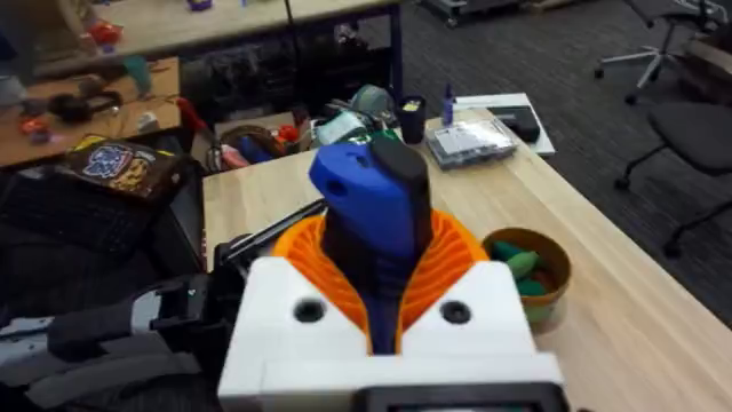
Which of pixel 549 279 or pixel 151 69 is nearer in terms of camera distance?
pixel 549 279

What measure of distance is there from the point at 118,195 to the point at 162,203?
4.42 inches

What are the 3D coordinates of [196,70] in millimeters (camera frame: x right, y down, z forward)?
(-1273, -948, 3062)

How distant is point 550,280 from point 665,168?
2089 millimetres

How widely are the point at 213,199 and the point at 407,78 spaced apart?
2.612 metres

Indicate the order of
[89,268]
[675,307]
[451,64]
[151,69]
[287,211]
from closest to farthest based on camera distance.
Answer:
1. [675,307]
2. [287,211]
3. [151,69]
4. [89,268]
5. [451,64]

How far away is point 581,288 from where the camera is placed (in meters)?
0.711

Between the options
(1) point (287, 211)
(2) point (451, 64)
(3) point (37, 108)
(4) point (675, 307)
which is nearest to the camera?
(4) point (675, 307)

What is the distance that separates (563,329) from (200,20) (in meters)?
2.488

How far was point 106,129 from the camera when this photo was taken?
152.4 cm

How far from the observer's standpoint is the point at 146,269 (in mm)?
2163

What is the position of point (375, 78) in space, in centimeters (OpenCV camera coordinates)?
(3.5, -76.4, 263.3)

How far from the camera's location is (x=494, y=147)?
100.9cm

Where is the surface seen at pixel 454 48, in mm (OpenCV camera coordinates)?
(737, -1321, 3655)

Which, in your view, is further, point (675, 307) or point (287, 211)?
point (287, 211)

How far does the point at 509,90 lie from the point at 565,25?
1.321 metres

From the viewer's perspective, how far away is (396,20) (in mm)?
2478

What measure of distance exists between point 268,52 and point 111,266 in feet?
6.386

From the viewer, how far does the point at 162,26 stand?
7.778 ft

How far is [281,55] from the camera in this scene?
321.4 centimetres

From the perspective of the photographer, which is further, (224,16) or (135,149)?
(224,16)

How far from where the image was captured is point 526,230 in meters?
0.712

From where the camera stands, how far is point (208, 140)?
1.358m
